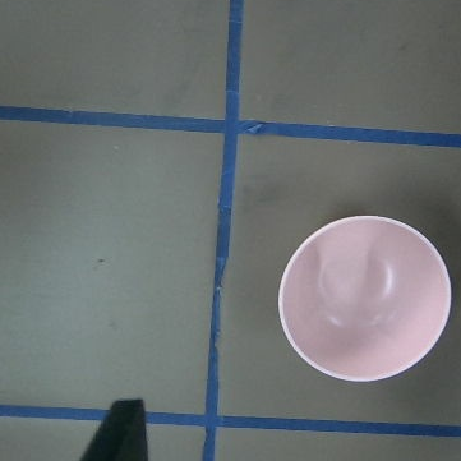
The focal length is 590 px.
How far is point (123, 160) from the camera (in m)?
0.444
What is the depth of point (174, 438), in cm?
48.2
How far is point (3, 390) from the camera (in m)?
0.470
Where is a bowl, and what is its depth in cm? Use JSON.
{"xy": [365, 298], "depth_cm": 46.4}
